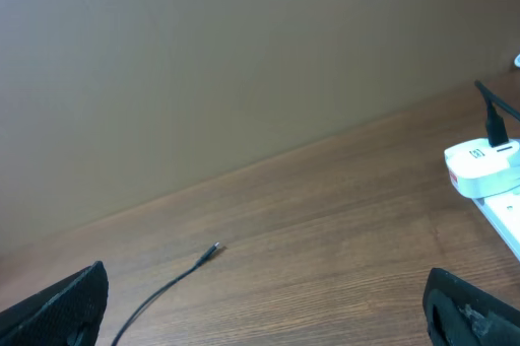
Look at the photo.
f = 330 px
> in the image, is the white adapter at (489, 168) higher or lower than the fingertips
In the image, the white adapter at (489, 168) appears higher than the fingertips.
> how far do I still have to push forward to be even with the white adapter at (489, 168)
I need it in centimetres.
19 cm in the pointing direction.
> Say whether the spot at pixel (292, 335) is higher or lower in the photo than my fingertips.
The spot at pixel (292, 335) is lower in the photo.
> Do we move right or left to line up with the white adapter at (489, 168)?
From what I can see, right.
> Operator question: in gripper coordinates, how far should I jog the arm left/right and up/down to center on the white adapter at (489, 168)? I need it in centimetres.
It's 19 cm right and 5 cm down in the gripper's frame.
